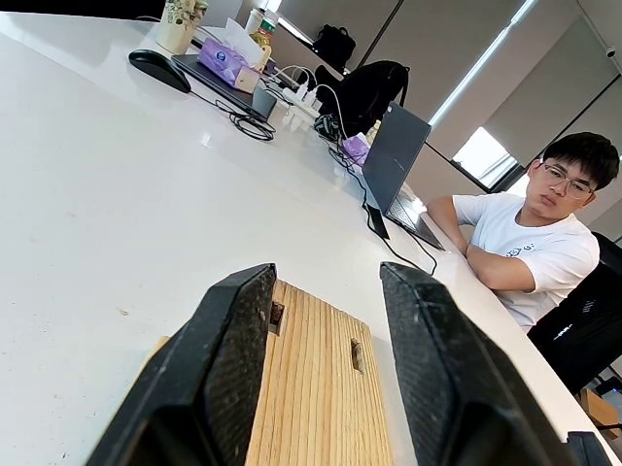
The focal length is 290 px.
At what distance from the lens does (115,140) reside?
331 millimetres

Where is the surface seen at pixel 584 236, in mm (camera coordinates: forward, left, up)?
(885, -790, 49)

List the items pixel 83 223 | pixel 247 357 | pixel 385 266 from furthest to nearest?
pixel 83 223 → pixel 385 266 → pixel 247 357

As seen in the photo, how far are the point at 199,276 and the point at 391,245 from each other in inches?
18.15

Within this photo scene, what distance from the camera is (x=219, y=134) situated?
523mm

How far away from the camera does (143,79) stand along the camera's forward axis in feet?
1.643

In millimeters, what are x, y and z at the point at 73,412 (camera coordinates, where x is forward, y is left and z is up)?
(146, 124, -79)

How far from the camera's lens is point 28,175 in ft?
0.755

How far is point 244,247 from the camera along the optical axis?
1.071ft

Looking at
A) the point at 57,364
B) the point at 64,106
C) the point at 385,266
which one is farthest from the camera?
the point at 64,106

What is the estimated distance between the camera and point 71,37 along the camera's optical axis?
1.494ft

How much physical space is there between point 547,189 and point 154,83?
1042 millimetres

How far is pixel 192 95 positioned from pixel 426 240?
2.190 ft

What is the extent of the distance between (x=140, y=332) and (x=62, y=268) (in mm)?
67

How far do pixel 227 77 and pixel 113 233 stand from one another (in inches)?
25.49

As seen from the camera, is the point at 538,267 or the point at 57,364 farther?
the point at 538,267

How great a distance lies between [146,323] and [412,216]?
0.854 meters

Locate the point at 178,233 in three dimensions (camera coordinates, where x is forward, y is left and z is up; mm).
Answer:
(282, 137, 18)

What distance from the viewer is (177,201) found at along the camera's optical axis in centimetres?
31.6

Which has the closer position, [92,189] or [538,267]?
[92,189]

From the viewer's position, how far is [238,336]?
0.223 ft

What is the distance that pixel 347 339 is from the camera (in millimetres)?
280

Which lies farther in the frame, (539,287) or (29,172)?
(539,287)
